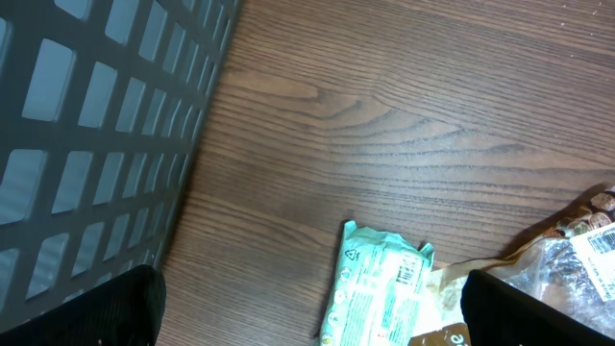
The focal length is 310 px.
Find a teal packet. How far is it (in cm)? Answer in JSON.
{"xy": [382, 269], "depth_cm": 25.7}
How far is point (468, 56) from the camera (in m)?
0.271
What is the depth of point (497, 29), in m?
0.269
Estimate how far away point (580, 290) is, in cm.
23.7
